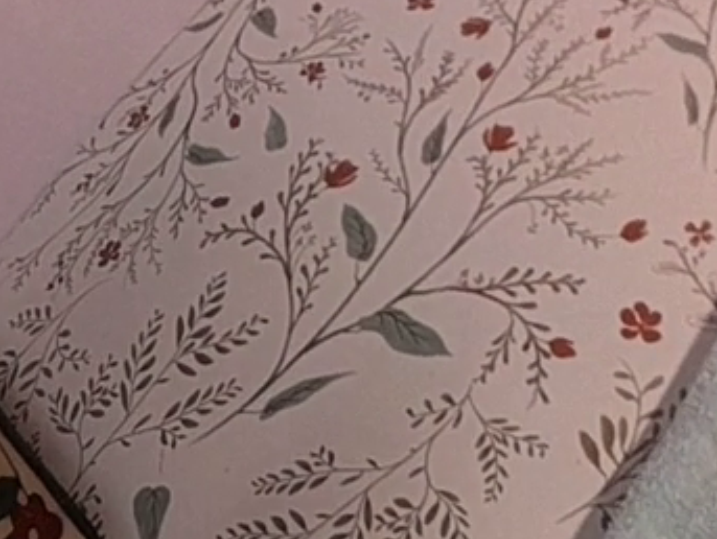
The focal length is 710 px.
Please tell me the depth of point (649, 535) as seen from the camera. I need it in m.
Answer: Roughly 0.213 m
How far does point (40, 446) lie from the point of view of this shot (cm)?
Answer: Roughly 31.0 cm
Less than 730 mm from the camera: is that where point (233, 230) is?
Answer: Yes
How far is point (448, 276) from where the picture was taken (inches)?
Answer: Roughly 11.2 in
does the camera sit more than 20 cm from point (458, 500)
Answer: Yes
